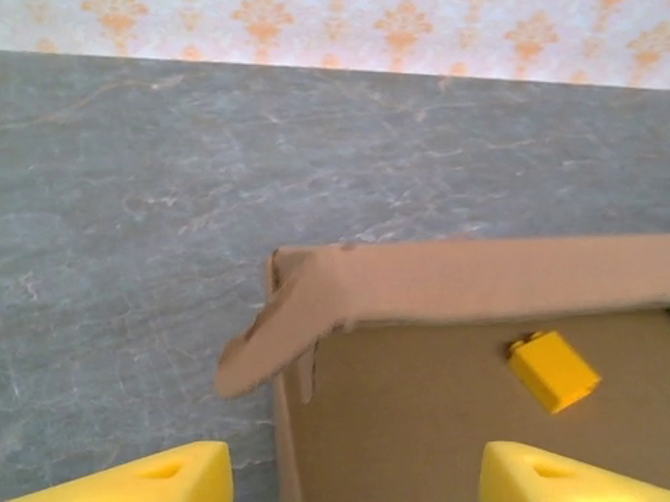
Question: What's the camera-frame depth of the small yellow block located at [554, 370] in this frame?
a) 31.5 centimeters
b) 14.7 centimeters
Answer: a

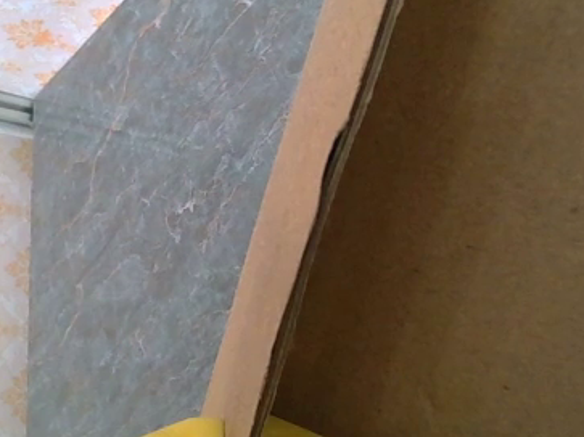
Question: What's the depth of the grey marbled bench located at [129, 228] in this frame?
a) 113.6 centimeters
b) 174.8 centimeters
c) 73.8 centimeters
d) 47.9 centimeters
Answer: d

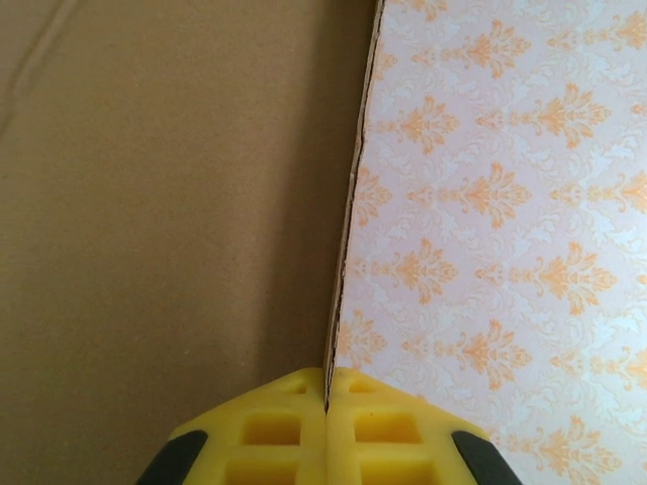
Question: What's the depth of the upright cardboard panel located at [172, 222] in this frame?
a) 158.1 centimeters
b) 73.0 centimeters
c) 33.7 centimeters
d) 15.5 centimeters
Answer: d

